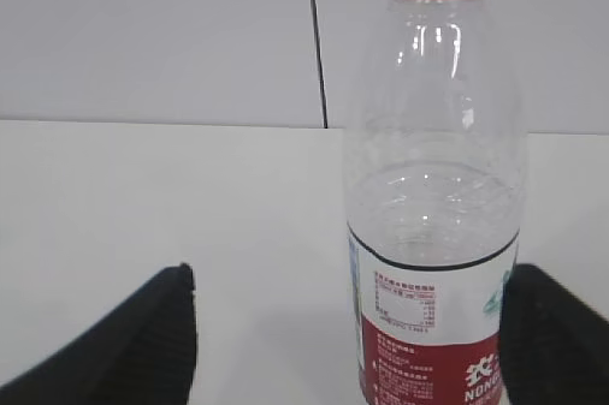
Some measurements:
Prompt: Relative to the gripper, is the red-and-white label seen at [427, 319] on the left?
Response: No.

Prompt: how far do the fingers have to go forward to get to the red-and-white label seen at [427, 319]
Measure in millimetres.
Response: Around 62 mm.

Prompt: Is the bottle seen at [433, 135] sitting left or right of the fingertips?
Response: Right.

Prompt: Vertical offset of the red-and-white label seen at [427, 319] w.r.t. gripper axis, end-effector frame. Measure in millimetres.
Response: Down by 59 mm.

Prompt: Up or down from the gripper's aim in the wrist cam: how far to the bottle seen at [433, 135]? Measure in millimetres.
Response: Up by 8 mm.

